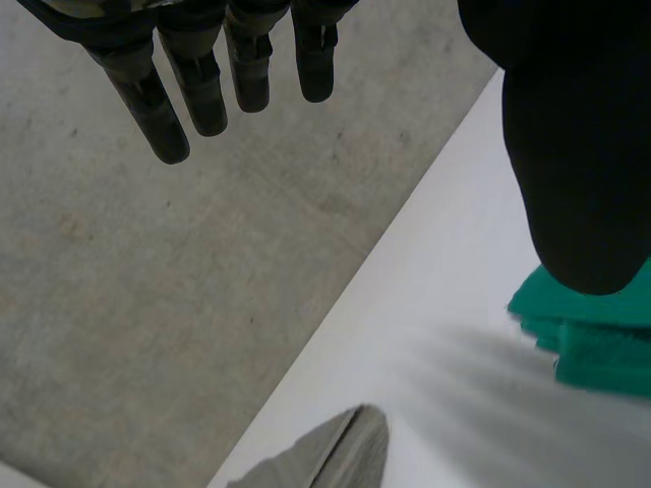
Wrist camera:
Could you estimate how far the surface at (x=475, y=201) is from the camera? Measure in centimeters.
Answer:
47.0cm.
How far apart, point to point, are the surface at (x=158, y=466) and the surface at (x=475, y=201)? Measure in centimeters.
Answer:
61.3cm.
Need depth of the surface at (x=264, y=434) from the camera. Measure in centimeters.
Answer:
56.7cm.
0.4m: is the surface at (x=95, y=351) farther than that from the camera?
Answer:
Yep.
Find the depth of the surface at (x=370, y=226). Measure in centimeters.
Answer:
71.6cm.
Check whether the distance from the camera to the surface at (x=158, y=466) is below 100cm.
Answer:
Yep.
